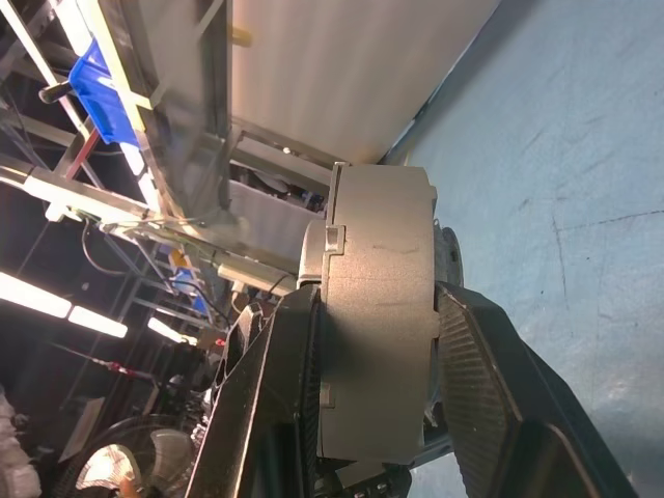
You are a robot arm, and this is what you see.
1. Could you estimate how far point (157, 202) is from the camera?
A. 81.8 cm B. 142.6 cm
A
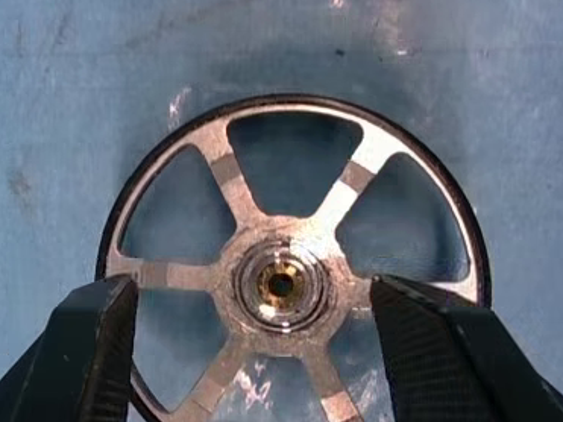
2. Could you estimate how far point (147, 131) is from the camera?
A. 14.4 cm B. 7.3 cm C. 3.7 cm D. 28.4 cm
A
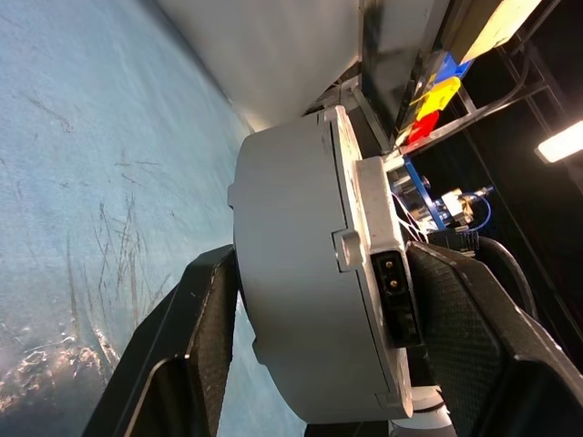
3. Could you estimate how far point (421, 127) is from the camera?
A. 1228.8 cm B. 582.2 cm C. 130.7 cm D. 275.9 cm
C
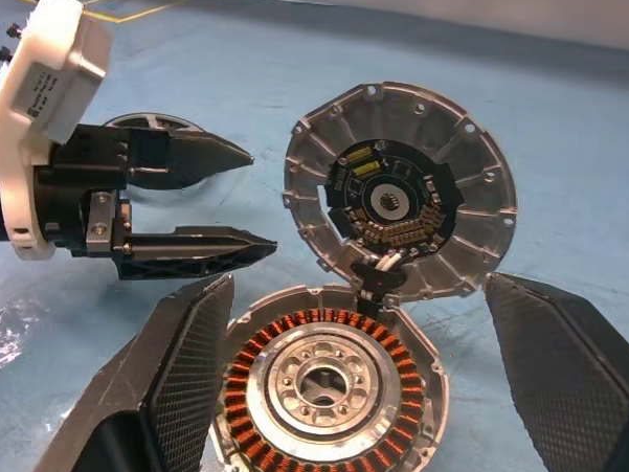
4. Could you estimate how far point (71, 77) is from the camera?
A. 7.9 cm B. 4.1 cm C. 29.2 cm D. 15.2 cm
D
